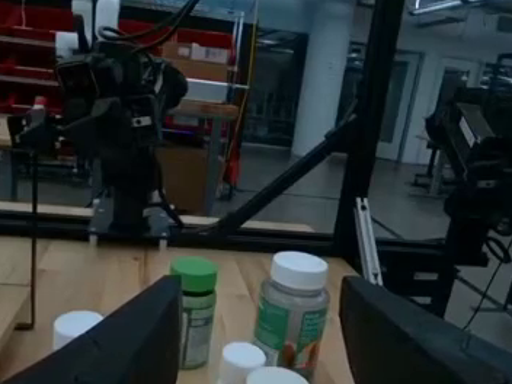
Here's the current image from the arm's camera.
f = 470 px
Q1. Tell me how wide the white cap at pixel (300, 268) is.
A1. 4.8cm

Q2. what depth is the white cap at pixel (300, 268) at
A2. 40.7cm

